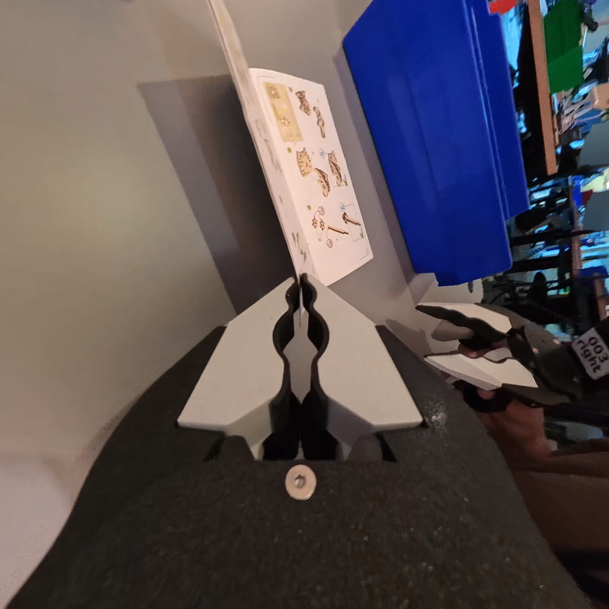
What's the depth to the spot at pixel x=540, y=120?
116.0 centimetres, roughly.

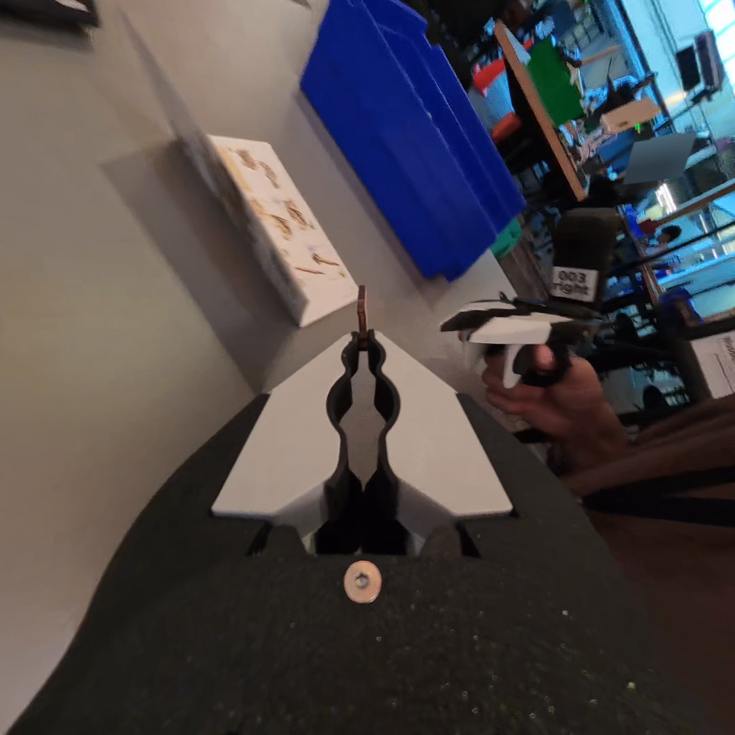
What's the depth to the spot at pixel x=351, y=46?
29.9 centimetres, roughly.

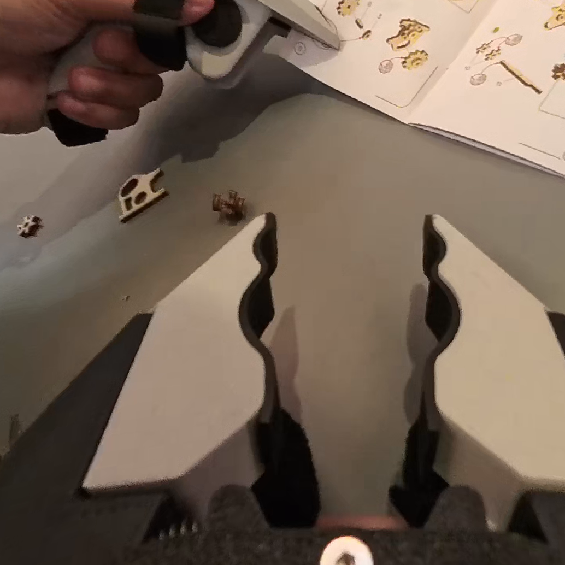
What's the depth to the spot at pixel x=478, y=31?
21.1 centimetres, roughly.

